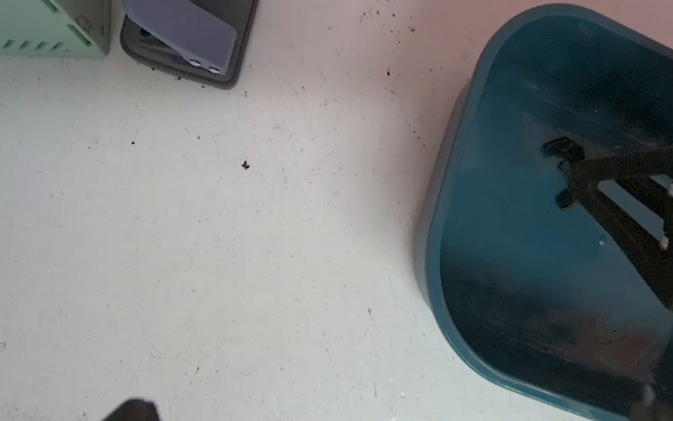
The point at (488, 224) appears at a camera distance of 269 millimeters.
The actual distance between the point at (195, 160) and the point at (22, 304) is close to 94 millimeters.
Of the point at (195, 160) and the point at (183, 51), the one in front from the camera's view is the point at (183, 51).
The point at (59, 144) appears at a camera distance of 247 millimeters.
The depth of the point at (22, 304) is 243 millimeters.
